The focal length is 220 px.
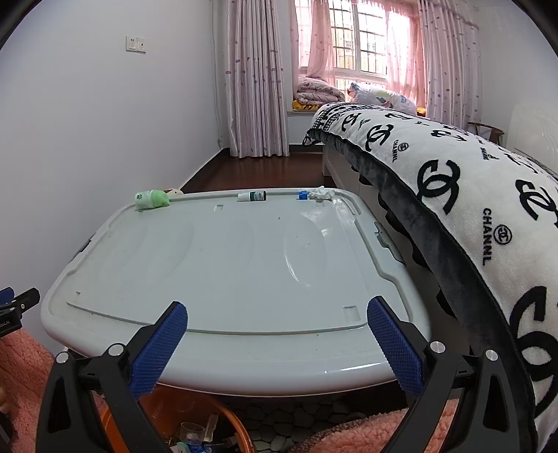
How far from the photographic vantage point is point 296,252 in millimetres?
357

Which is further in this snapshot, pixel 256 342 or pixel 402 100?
pixel 402 100

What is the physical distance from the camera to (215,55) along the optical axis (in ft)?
5.344

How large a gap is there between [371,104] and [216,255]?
2.303m

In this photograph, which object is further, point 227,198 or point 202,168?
point 202,168

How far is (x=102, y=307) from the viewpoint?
0.818ft

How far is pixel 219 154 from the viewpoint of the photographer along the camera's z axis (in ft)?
6.754

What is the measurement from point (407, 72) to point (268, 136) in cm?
221.7

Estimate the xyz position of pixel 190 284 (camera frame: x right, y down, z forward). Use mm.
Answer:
(-129, 84, 301)

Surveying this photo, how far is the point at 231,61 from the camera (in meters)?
1.642

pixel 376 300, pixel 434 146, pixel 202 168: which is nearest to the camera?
pixel 376 300

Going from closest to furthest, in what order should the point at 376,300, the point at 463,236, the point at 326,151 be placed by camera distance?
1. the point at 376,300
2. the point at 463,236
3. the point at 326,151

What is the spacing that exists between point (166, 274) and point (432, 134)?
1.888ft

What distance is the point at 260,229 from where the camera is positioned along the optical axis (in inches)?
16.37

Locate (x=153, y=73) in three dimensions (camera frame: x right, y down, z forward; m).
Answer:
(-0.663, -0.832, 0.845)

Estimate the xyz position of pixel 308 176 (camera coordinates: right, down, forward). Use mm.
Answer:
(225, -389, 1696)

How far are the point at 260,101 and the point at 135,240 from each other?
6.179 ft

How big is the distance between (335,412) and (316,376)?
35.0 cm

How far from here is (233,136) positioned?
2.042 meters

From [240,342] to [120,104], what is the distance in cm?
102.2

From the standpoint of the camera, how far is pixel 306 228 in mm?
415

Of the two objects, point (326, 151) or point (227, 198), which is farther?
point (326, 151)

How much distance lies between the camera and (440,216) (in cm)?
24.5
